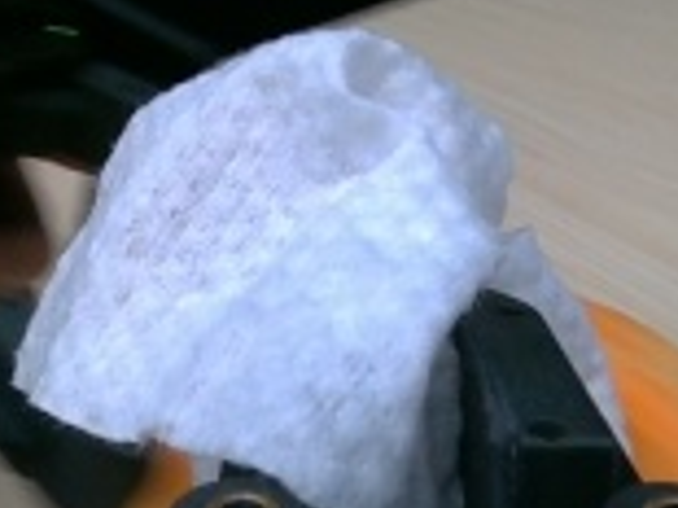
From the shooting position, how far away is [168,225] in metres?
0.087

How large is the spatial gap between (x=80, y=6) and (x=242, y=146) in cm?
14.9

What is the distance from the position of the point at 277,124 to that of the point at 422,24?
540 millimetres

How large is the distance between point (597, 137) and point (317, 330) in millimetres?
386

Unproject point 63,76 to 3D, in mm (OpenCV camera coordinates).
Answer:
(-61, -39, 210)

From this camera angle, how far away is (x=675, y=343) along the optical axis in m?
0.312

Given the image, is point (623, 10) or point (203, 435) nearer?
point (203, 435)

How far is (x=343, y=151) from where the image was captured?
88 millimetres

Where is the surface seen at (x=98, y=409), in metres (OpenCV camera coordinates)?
(-0.021, 0.014, 0.082)

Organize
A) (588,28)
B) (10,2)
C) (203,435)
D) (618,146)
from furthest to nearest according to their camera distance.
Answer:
(588,28), (618,146), (10,2), (203,435)

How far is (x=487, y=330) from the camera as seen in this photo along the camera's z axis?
0.090 metres

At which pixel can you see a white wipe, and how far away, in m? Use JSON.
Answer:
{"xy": [277, 251], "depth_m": 0.085}

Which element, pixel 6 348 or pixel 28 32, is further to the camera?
pixel 28 32

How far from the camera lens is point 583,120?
46.1cm

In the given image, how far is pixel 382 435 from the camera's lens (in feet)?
0.264

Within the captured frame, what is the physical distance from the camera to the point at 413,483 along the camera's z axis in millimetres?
83

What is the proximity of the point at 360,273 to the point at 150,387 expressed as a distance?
21 millimetres

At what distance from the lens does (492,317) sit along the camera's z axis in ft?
0.303
